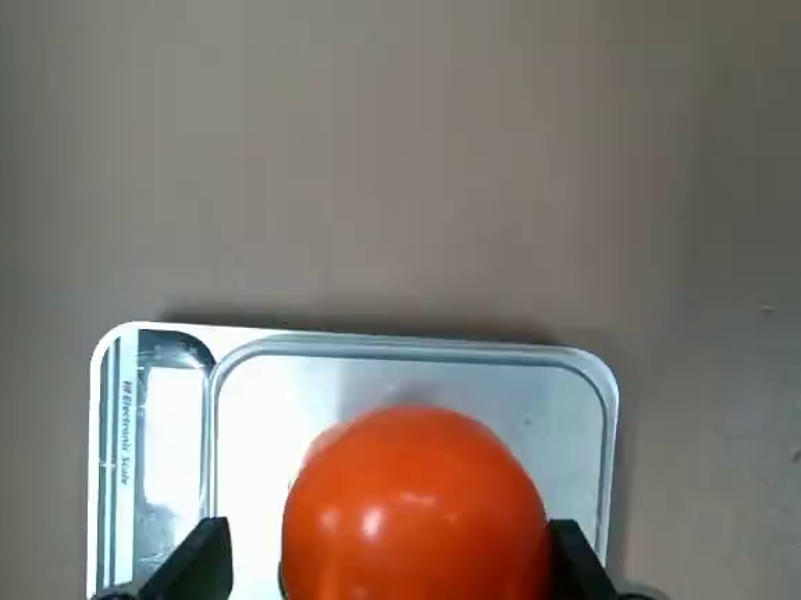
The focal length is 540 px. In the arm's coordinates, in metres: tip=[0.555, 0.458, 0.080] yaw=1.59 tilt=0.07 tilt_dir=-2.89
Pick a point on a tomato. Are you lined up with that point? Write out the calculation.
Tomato: pixel (415, 542)
Spot straight below the gripper: (393, 523)
Offset right in the image ≈ 0.007 m
Offset up in the image ≈ 0.011 m (as if seen from straight overhead; perspective puts the point's pixel below the landing spot)
Image right, in the arm's axes = (cos(yaw), sin(yaw)) = (cos(1.59), sin(1.59)) = (-0.019, 1.000)
Image up, in the arm's axes = (-sin(yaw), cos(yaw)) = (-1.000, -0.019)
Move = offset right × image right + offset up × image up = 0.007 × (-0.019, 1.000) + 0.011 × (-1.000, -0.019) = (-0.011, 0.007) m
New position = tip + move = (0.555, 0.458) + (-0.011, 0.007) = (0.544, 0.465) m
Distance to move = √((-0.011)² + 0.007²) = 0.013 m
Lined up (within 0.02 m)? 0.013 < 0.02, so yes
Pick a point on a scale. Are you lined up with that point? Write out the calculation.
Scale: pixel (260, 431)
Spot straight below the gripper: (393, 523)
Offset right in the image ≈ -0.052 m
Offset up in the image ≈ 0.018 m
Image right, in the arm's axes = (cos(yaw), sin(yaw)) = (cos(1.59), sin(1.59)) = (-0.019, 1.000)
Image up, in the arm's axes = (-sin(yaw), cos(yaw)) = (-1.000, -0.019)
Move = offset right × image right + offset up × image up = -0.052 × (-0.019, 1.000) + 0.018 × (-1.000, -0.019) = (-0.017, -0.052) m
New position = tip + move = (0.555, 0.458) + (-0.017, -0.052) = (0.538, 0.406) m
Distance to move = √((-0.017)² + (-0.052)²) = 0.055 m
Lined up (within 0.02 m)? 0.055 ≥ 0.02, so no
